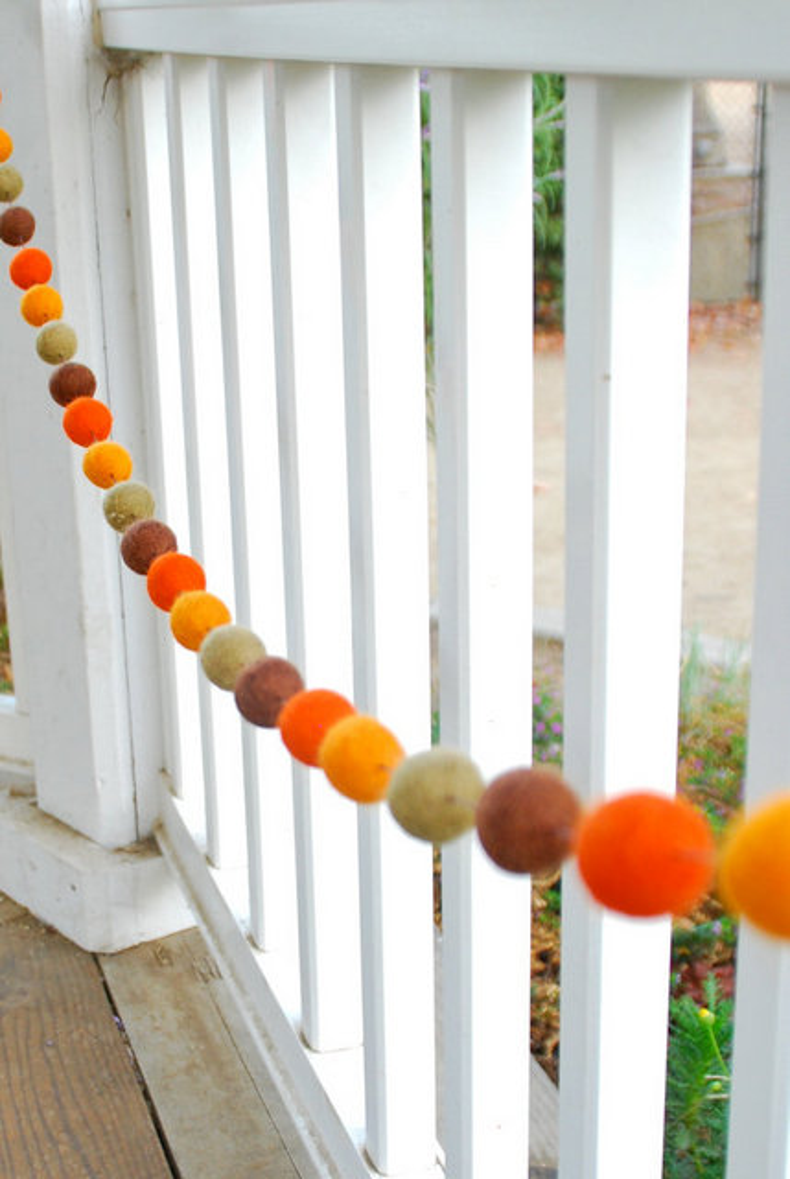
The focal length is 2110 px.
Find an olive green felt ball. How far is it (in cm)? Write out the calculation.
Location: (435, 794)
Endpoints: (398, 822), (474, 765)
Span in pixels = sqrt((474 - 398)^2 + (822 - 765)^2) = 95 px
Real span ≈ 2.2 cm
Depth = focal length * real span / span in pixels = 2110 * 2.2 / 95 = 48.9 cm
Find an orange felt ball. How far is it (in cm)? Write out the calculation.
Location: (645, 853)
Endpoints: (577, 840), (711, 868)
Span in pixels = sqrt((711 - 577)^2 + (868 - 840)^2) = 137 px
Real span ≈ 2.8 cm
Depth = focal length * real span / span in pixels = 2110 * 2.8 / 137 = 43.1 cm
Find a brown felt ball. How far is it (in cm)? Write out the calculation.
Location: (529, 820)
Endpoints: (514, 870), (544, 767)
Span in pixels = sqrt((544 - 514)^2 + (870 - 767)^2) = 107 px
Real span ≈ 2.4 cm
Depth = focal length * real span / span in pixels = 2110 * 2.4 / 107 = 47.3 cm
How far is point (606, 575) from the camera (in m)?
0.639
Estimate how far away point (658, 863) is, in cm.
42.8
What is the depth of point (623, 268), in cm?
60.6
